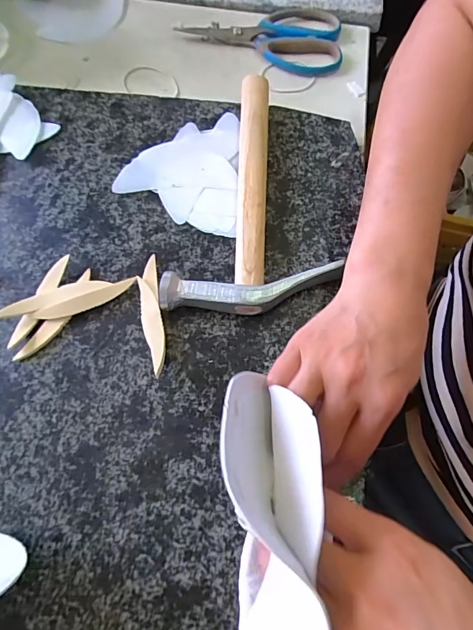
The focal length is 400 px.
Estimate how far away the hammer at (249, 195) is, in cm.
34.7
